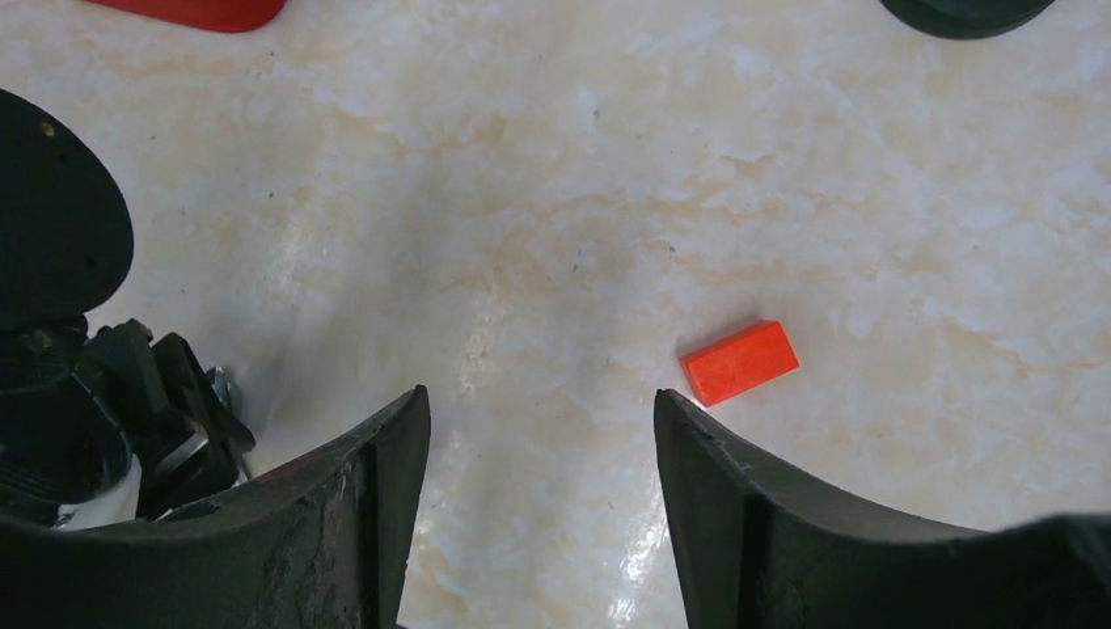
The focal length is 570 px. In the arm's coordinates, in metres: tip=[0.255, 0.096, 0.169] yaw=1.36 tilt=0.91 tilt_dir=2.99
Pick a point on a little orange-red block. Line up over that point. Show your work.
Little orange-red block: pixel (750, 357)
Spot straight below the gripper: (566, 366)
Offset right in the picture ≈ 0.091 m
Offset up in the picture ≈ 0.006 m
Picture right, in the arm's axes = (cos(yaw), sin(yaw)) = (cos(1.36), sin(1.36)) = (0.209, 0.978)
Picture up, in the arm's axes = (-sin(yaw), cos(yaw)) = (-0.978, 0.209)
Move = offset right * picture right + offset up * picture up = 0.091 * (0.209, 0.978) + 0.006 * (-0.978, 0.209) = (0.013, 0.090) m
Goal = tip + move = (0.255, 0.096) + (0.013, 0.090) = (0.268, 0.186) m
Length of the move = sqrt(0.013^2 + 0.090^2) = 0.091 m
Lined up to begin with (within 0.02 m)? 0.091 >= 0.02, so no
